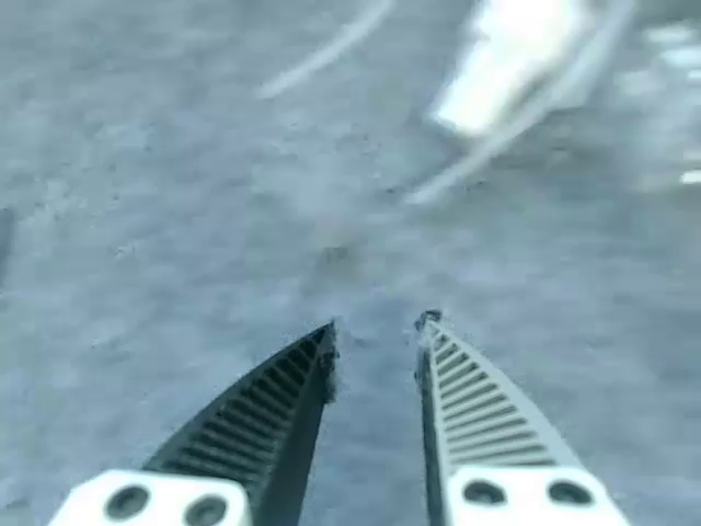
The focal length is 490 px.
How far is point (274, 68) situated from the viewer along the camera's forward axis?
158 mm

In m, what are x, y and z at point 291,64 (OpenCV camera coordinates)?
(-0.018, -0.062, 0.156)

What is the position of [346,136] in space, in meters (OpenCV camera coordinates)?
(-0.001, -0.038, 0.148)

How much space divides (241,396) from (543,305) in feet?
0.254

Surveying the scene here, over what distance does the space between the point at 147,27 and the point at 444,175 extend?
0.401ft

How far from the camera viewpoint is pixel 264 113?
0.159 meters

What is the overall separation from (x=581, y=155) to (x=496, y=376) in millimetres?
63

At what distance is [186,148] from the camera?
169 mm

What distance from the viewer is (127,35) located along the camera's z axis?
181mm

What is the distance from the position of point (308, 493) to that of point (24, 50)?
0.663 ft

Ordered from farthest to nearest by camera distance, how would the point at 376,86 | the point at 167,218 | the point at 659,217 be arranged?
the point at 167,218
the point at 376,86
the point at 659,217

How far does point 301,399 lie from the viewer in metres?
0.105

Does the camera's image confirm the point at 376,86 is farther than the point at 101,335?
No

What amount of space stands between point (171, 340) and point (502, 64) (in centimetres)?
13.0

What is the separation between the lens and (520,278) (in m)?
0.129

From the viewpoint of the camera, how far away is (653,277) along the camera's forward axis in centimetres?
11.8

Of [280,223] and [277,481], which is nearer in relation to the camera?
[277,481]

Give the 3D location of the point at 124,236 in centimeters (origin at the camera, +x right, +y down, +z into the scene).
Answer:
(-8.0, -0.9, 17.6)

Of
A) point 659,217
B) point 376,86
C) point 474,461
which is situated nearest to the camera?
point 474,461

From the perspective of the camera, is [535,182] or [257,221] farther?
[257,221]

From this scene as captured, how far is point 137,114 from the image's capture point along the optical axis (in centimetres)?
17.7

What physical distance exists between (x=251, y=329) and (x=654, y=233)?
0.114 m

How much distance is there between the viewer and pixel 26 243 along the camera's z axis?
0.194 metres
